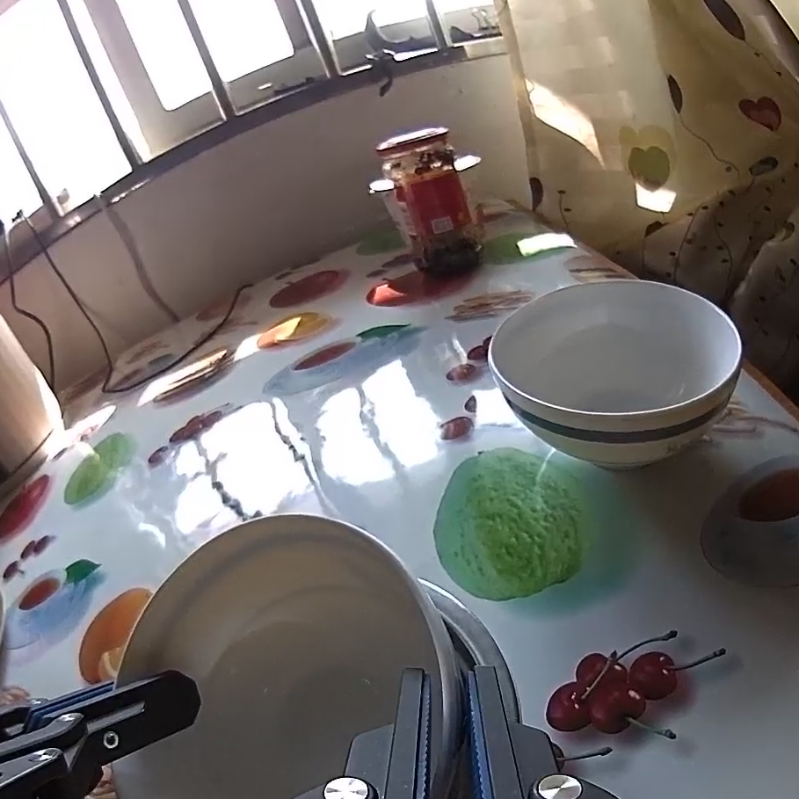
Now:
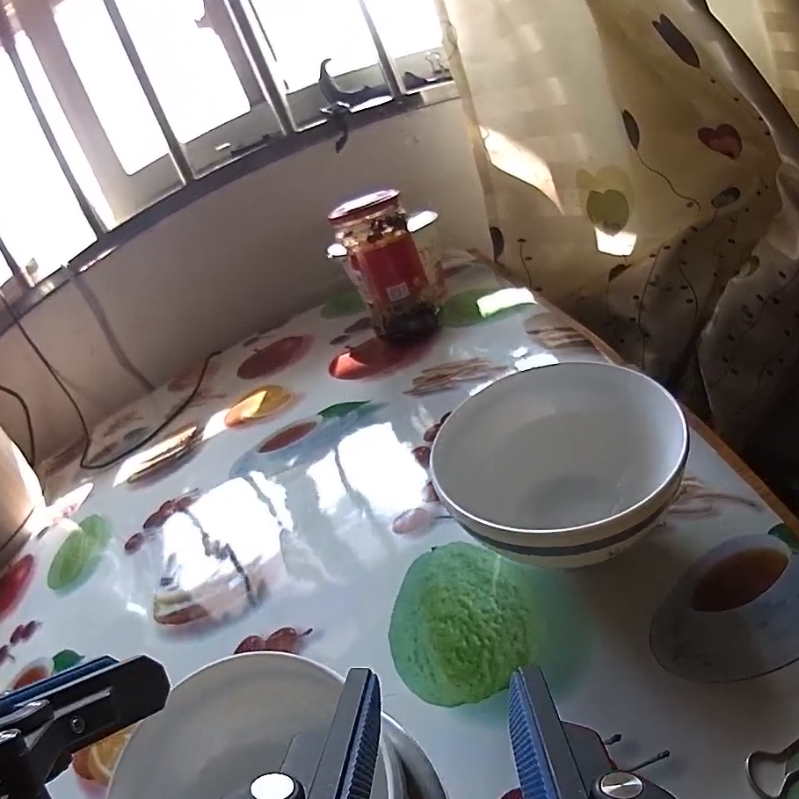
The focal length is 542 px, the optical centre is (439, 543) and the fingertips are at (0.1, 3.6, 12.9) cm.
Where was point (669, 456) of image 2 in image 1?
[724, 361]
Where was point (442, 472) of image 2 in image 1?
[501, 364]
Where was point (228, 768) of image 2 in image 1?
[251, 649]
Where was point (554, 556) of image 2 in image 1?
[613, 444]
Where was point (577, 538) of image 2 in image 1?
[637, 424]
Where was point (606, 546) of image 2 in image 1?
[665, 437]
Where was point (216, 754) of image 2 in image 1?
[239, 636]
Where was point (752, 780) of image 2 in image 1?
out of view
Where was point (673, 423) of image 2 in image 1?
[727, 334]
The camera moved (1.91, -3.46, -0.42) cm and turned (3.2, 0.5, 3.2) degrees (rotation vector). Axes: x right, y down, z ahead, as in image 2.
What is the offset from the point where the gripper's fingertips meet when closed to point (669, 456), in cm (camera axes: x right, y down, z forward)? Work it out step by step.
In image 1: (724, 361)
Lens distortion: too large to triangulate
Depth by eye ≈ 21.0 cm
Right of the camera ≈ 9.6 cm
Down from the camera ≈ -3.7 cm
Offset = (right, down, depth) − fingertips = (9.6, -3.7, 21.0) − (0.1, 3.6, 12.9) = (9.5, -7.3, 8.1) cm
Would the fingertips close on that exact spot? no
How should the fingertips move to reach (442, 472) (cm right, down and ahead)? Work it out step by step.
In image 1: (501, 364)
Lens distortion: too large to triangulate
Depth by eye ≈ 23.1 cm
Right of the camera = (x − centre x) × depth ÷ focal length = (442 − 439) × 23.1 ÷ 542 = 0.1 cm
Down from the camera = (y − centre y) × depth ÷ focal length = (472 − 543) × 23.1 ÷ 542 = -3.0 cm
Offset = (right, down, depth) − fingertips = (0.1, -3.0, 23.1) − (0.1, 3.6, 12.9) = (0.0, -6.6, 10.2) cm
Would the fingertips close on that exact spot? no
